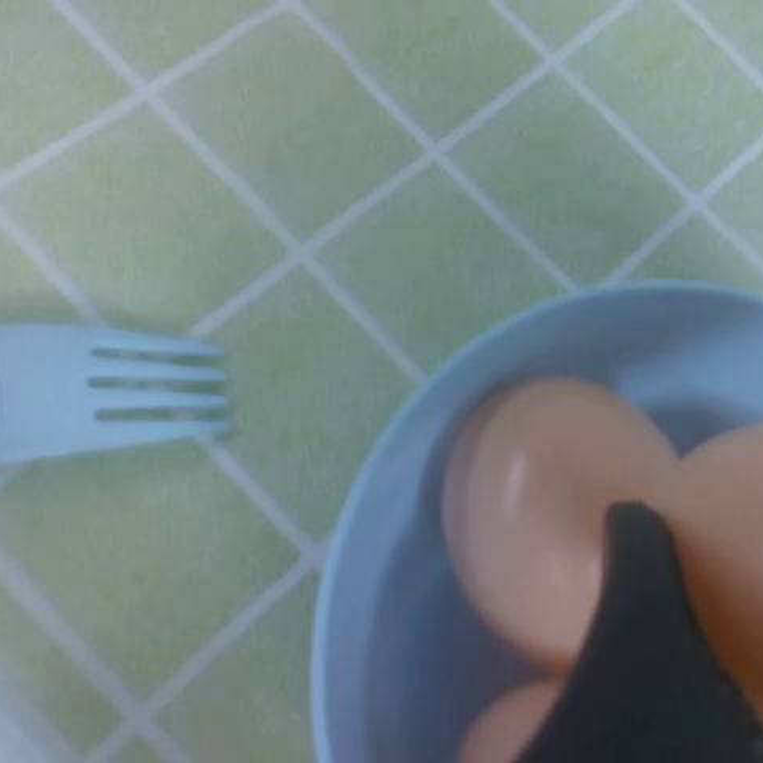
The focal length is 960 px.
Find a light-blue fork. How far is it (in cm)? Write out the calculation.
Pixel: (107, 388)
Edges: (103, 329), (113, 448)
Apparent size = √((113 - 103)² + (448 - 329)²) = 119 px
Physical size ≈ 2.5 cm
Distance from the camera = focal length · physical size / apparent size = 960 · 2.5 / 119 = 20.2 cm
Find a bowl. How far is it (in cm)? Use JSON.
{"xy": [377, 525], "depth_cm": 16.4}
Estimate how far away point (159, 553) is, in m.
0.189
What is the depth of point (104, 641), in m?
0.182
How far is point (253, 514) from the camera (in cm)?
19.5
